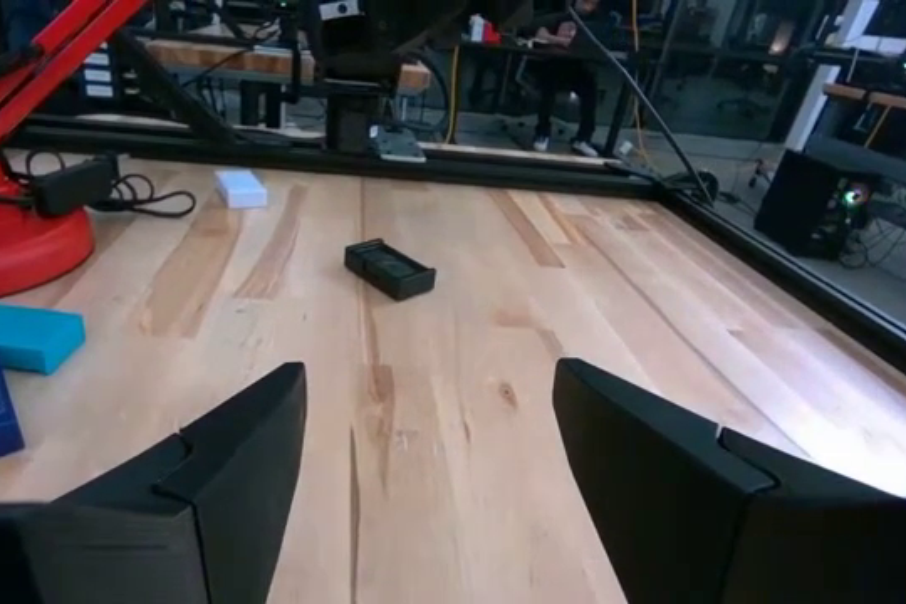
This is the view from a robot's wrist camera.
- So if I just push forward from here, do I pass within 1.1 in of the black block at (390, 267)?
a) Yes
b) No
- b
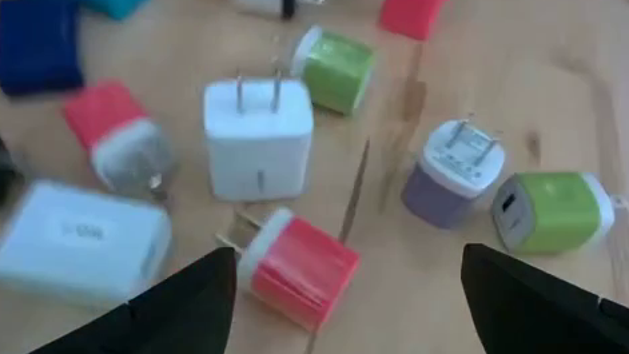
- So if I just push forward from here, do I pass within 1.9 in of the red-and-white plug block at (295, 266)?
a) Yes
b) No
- a
